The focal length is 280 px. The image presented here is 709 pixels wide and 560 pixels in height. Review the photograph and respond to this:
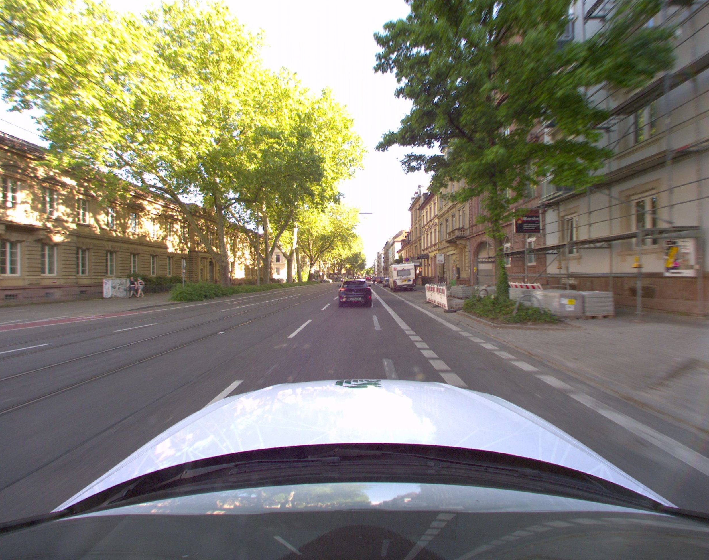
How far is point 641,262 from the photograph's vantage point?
9169 millimetres

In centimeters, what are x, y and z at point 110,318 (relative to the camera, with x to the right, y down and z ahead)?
(-1015, 159, 1161)

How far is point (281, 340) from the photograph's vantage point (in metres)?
6.78

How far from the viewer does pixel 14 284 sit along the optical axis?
18.6m

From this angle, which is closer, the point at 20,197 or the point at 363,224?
the point at 20,197

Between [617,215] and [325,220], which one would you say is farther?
[325,220]

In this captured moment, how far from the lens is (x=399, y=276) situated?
27995mm

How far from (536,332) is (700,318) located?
14.1ft

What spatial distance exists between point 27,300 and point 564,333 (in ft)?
99.1

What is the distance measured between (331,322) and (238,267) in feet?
154

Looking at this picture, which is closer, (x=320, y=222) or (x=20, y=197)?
(x=20, y=197)

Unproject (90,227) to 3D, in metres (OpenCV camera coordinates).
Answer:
(-22.79, -4.51, 23.91)

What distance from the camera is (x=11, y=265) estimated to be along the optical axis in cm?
2217

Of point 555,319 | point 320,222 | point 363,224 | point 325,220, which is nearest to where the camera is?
point 555,319

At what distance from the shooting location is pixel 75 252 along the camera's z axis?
2218cm

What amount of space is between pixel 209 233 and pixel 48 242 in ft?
70.3

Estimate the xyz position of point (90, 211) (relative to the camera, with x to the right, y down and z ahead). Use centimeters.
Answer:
(-2287, -587, 2397)

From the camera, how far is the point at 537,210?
12.4 meters

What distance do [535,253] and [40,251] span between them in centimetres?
3153

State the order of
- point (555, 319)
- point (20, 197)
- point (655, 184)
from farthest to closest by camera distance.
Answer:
point (20, 197)
point (655, 184)
point (555, 319)

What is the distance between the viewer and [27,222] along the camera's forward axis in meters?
18.6

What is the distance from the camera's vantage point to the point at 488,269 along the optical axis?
23.4 metres

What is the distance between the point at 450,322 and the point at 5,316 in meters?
20.1
